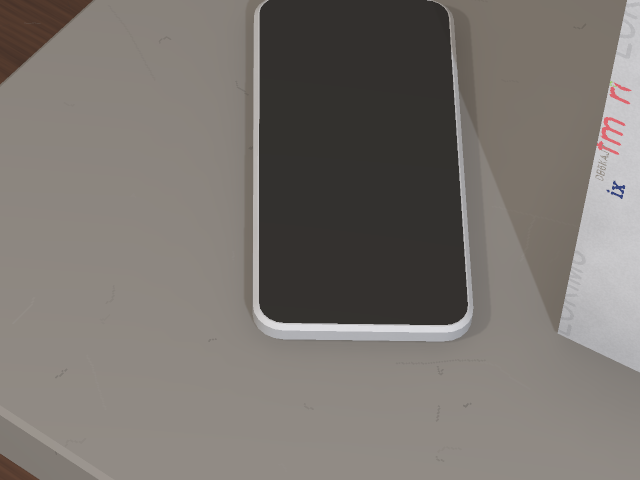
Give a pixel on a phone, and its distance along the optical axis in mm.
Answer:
(358,172), 827 mm

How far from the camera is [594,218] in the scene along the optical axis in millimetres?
743

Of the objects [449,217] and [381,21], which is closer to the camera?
[449,217]

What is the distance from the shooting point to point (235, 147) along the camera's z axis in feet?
2.763

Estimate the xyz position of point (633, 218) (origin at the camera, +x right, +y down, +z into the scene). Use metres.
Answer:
(0.097, -0.007, 0.733)

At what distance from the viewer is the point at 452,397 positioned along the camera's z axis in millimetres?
780

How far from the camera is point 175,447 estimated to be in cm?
76.3

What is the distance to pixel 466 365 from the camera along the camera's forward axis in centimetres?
78.8

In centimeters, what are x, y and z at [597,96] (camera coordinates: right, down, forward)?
(10.2, -5.3, 86.5)

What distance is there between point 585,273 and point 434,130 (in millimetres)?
101

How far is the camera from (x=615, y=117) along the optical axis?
0.705 metres

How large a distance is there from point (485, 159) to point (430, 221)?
4.2 cm

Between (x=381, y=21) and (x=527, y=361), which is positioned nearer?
(x=527, y=361)

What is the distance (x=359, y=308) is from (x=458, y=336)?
0.114ft

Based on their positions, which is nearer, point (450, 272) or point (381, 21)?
point (450, 272)

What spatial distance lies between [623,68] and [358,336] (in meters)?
0.150

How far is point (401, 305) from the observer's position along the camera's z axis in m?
0.792

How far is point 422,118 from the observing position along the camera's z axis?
84.4cm
